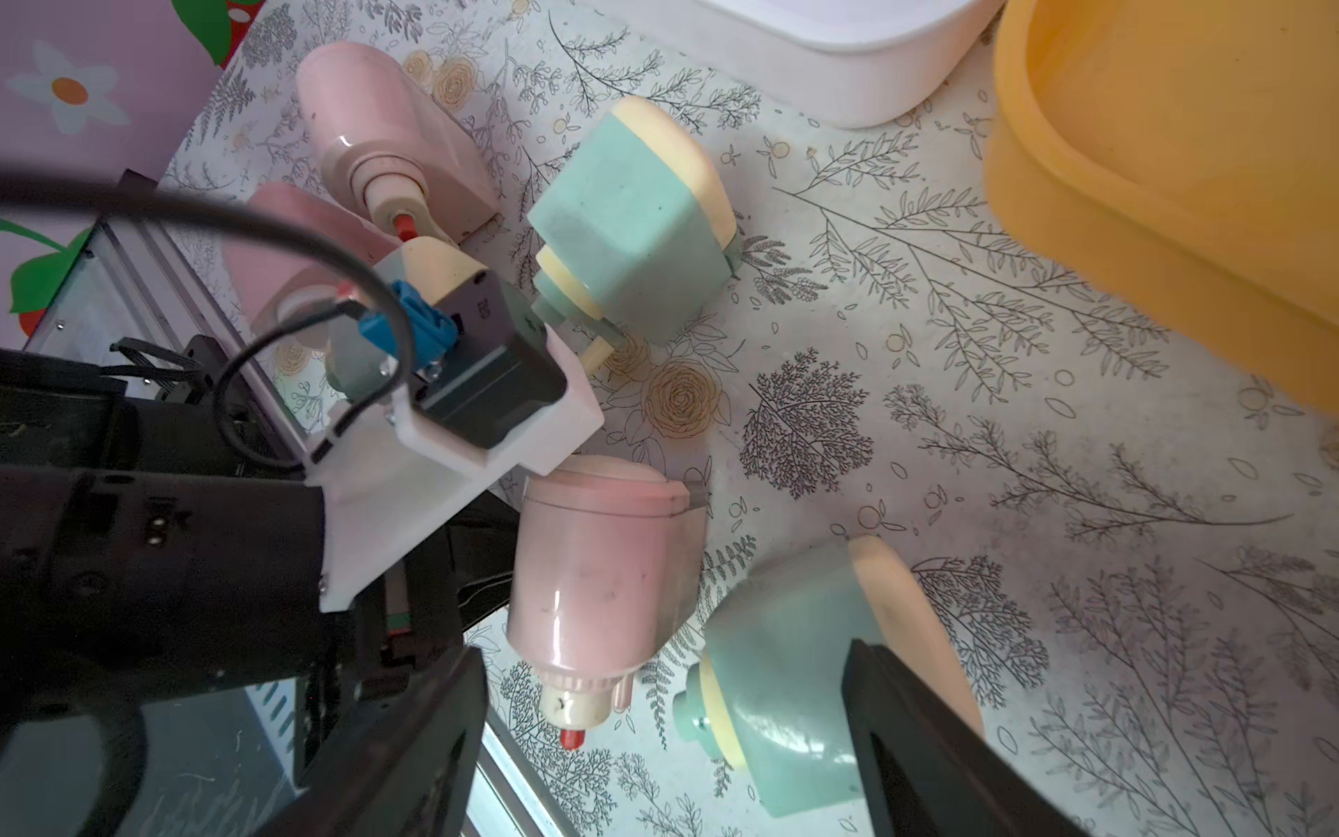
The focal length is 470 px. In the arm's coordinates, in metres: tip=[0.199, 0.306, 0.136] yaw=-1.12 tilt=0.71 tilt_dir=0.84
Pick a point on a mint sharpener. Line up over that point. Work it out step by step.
Mint sharpener: pixel (630, 224)
Spot straight below the gripper: (718, 618)
Gap right in the image ≈ -0.028 m
Gap up in the image ≈ 0.124 m
Image right, in the arm's axes = (cos(yaw), sin(yaw)) = (cos(-1.12), sin(-1.12)) = (0.436, -0.900)
Image up, in the arm's axes = (-sin(yaw), cos(yaw)) = (0.900, 0.436)
Move = gap right × image right + gap up × image up = -0.028 × (0.436, -0.900) + 0.124 × (0.900, 0.436) = (0.099, 0.079) m
New position = tip + move = (0.199, 0.306) + (0.099, 0.079) = (0.298, 0.385) m
Distance to move = √(0.099² + 0.079²) = 0.127 m
Lined up before moving (within 0.02 m)? 0.127 ≥ 0.02, so no
